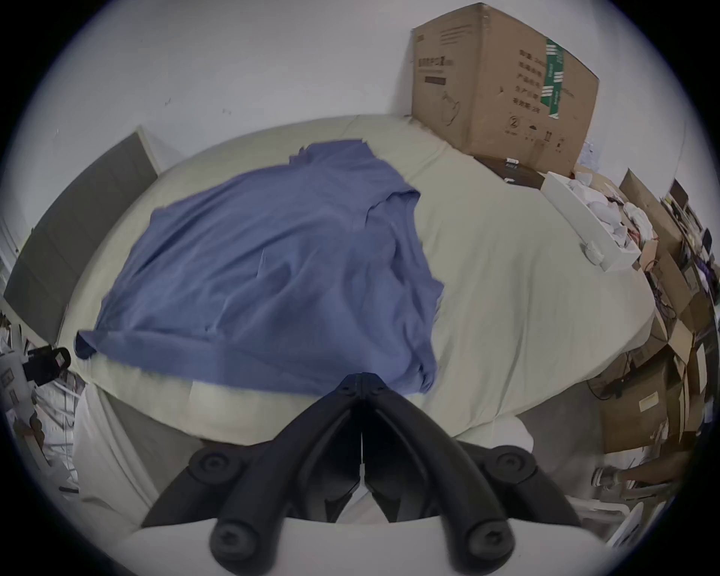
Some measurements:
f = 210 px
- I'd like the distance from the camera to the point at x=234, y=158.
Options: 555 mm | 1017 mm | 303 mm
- 555 mm
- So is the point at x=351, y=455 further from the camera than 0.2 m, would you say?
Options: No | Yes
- No
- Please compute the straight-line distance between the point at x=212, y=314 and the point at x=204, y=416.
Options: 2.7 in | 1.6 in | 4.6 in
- 4.6 in
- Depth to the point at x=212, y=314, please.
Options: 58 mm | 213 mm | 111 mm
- 213 mm
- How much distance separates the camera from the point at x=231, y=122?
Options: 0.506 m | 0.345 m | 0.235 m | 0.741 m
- 0.741 m
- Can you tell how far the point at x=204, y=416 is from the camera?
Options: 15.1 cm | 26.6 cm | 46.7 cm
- 15.1 cm
